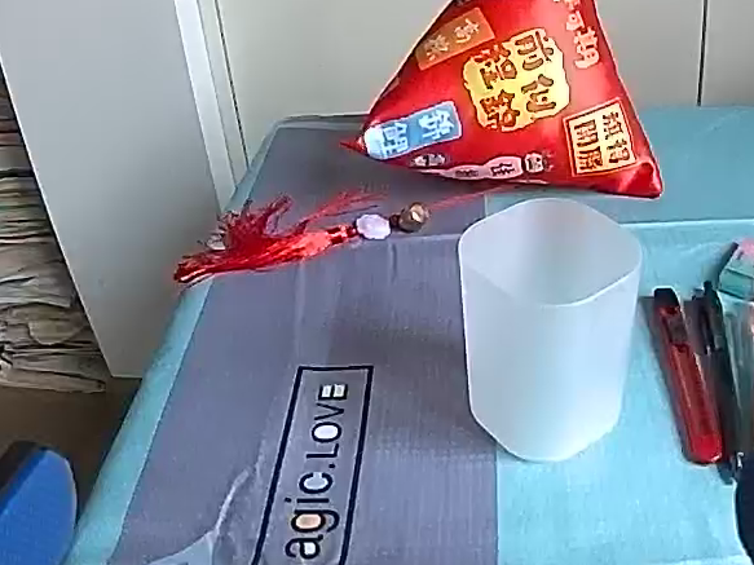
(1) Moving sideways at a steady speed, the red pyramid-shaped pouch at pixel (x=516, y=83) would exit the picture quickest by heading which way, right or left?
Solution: right
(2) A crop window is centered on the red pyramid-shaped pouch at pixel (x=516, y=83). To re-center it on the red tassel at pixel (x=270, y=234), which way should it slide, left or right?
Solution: left
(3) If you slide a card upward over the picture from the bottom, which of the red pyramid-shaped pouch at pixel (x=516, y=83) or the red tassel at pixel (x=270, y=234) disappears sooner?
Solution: the red tassel
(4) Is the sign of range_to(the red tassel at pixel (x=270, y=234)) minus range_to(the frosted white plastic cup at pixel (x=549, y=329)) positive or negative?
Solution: positive
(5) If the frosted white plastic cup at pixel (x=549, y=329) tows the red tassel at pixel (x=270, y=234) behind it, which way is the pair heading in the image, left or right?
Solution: right
